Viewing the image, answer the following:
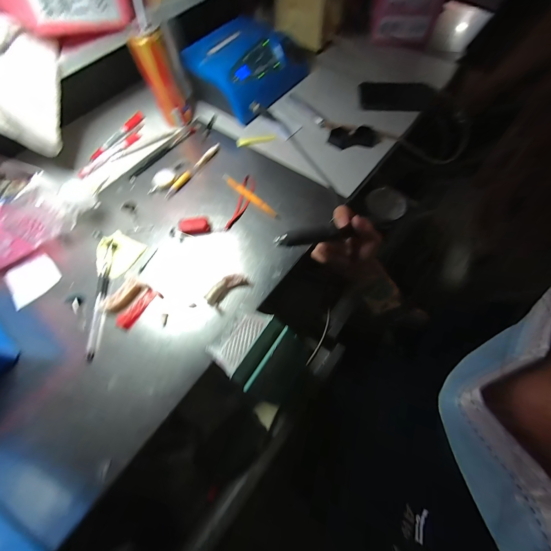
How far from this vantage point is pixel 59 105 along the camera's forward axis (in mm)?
358

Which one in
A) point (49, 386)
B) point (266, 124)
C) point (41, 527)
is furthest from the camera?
point (266, 124)

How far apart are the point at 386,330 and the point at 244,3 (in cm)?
88.1

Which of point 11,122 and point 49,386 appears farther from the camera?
point 11,122

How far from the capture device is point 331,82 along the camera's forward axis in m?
0.569

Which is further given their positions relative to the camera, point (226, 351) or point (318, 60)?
point (318, 60)

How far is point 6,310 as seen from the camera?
0.332 metres

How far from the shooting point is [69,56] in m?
0.360

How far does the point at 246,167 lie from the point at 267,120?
119 millimetres

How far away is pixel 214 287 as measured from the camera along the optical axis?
320mm

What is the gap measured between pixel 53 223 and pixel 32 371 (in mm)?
209

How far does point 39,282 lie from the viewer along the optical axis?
13.86 inches

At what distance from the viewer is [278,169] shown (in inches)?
17.43

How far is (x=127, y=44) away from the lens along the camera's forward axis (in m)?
0.373

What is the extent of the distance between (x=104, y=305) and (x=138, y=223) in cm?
14.5

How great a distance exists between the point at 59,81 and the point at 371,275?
55.3cm

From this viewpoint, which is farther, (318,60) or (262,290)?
(318,60)

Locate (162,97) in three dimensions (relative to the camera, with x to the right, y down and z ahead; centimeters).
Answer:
(-21.2, -33.3, 44.6)

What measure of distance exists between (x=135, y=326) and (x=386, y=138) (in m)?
0.537

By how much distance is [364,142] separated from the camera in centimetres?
44.6

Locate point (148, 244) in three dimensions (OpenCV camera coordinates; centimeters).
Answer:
(-19.6, -4.8, 36.8)

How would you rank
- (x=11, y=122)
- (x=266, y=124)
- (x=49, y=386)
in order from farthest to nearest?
(x=266, y=124), (x=11, y=122), (x=49, y=386)

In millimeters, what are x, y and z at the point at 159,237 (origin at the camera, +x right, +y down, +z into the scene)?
(-182, -60, 372)
